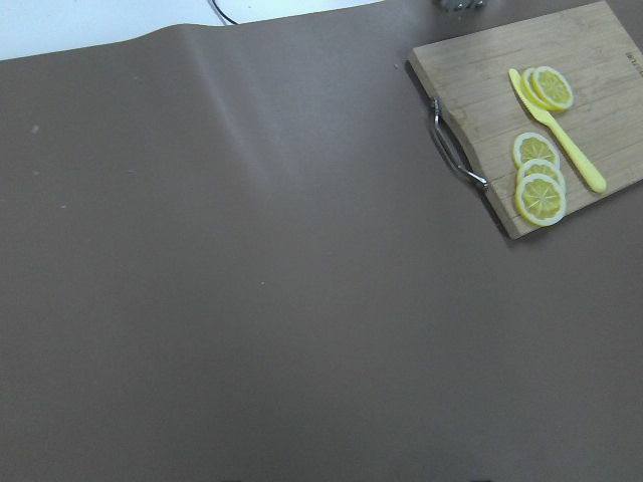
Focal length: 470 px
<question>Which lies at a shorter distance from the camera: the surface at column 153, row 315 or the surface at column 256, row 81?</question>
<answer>I'd say the surface at column 153, row 315.</answer>
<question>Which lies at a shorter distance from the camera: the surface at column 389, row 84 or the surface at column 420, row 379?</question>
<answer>I'd say the surface at column 420, row 379.</answer>
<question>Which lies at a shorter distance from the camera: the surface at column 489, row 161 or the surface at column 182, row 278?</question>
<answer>I'd say the surface at column 182, row 278.</answer>
